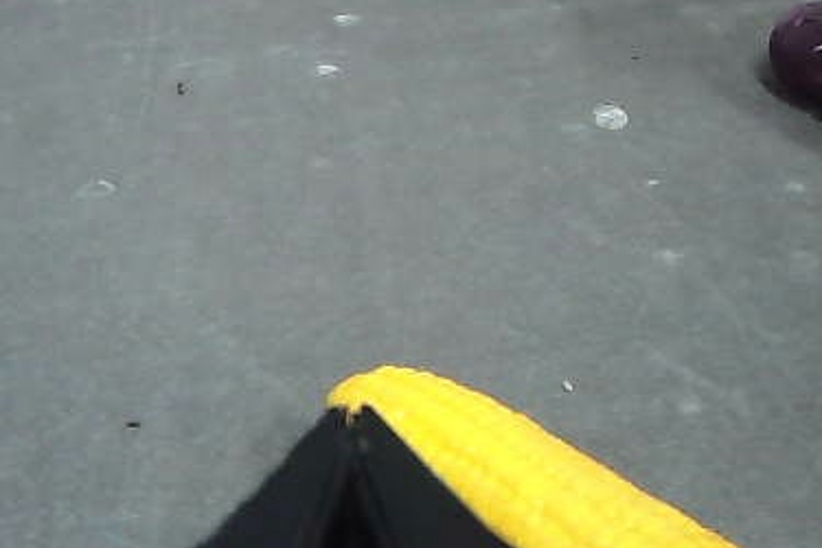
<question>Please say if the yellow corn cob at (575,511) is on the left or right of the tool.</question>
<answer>right</answer>
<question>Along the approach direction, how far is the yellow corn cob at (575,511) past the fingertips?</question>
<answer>around 74mm</answer>
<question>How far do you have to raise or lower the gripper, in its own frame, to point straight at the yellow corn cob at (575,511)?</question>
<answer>down: 59mm</answer>
